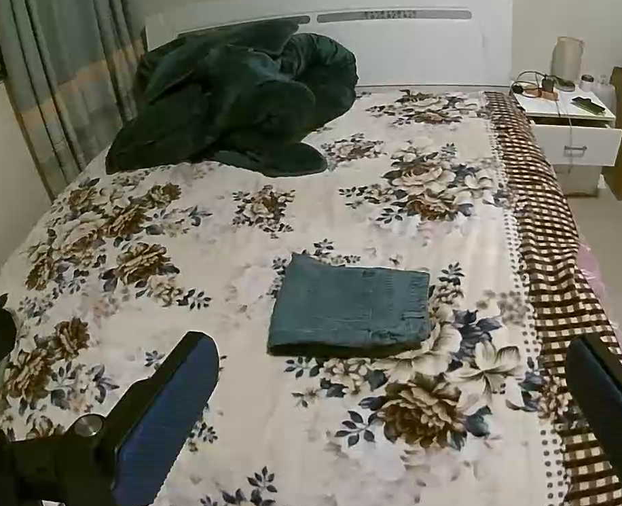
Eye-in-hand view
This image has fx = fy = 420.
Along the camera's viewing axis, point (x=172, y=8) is 176.3 cm out.
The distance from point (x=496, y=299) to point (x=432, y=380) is 23.4 cm.
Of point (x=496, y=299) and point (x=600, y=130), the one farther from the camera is point (x=600, y=130).
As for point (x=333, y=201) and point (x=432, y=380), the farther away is point (x=333, y=201).
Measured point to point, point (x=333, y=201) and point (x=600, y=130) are 120.4 cm apart.
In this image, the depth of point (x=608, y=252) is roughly 146.0 cm.
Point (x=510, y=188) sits 107.7 cm from the camera.
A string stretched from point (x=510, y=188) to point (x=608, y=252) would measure 81.7 cm.
